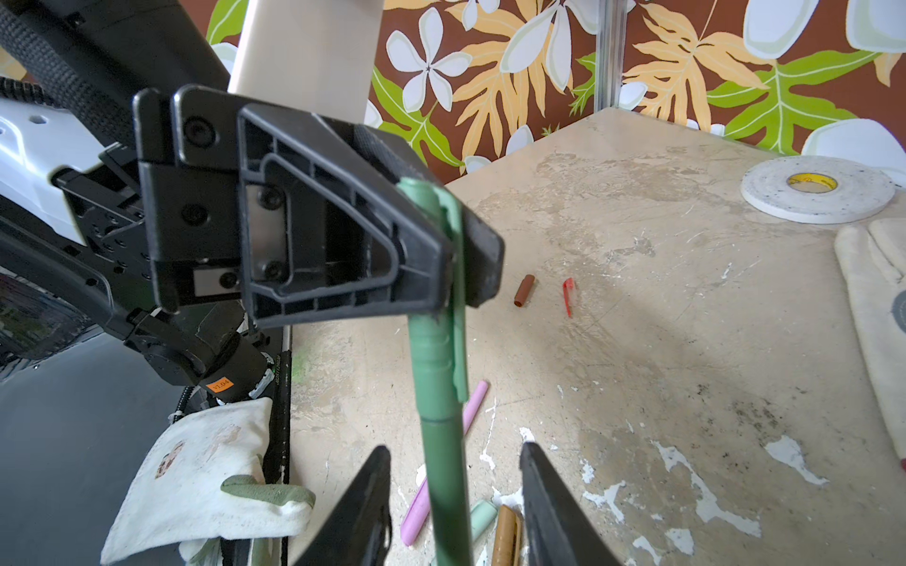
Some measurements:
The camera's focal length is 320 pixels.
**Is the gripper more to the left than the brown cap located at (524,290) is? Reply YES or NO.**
YES.

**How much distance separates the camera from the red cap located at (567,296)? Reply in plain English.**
The z-distance from the camera to the red cap located at (567,296) is 14.2 inches.

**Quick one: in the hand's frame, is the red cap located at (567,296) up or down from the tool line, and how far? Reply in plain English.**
For the arm to point straight at the red cap located at (567,296), its up/down shift in the gripper's frame is 3.4 inches down.

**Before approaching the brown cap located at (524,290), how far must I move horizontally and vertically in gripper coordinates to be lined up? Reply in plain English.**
The sideways and vertical offset from the gripper's axis to the brown cap located at (524,290) is 3.3 inches right and 3.5 inches down.

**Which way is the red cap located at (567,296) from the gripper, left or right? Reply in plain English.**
To center on the red cap located at (567,296), the arm must translate right.

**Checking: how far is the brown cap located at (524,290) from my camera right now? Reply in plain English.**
Relative to the camera, the brown cap located at (524,290) sits at a depth of 14.9 inches.

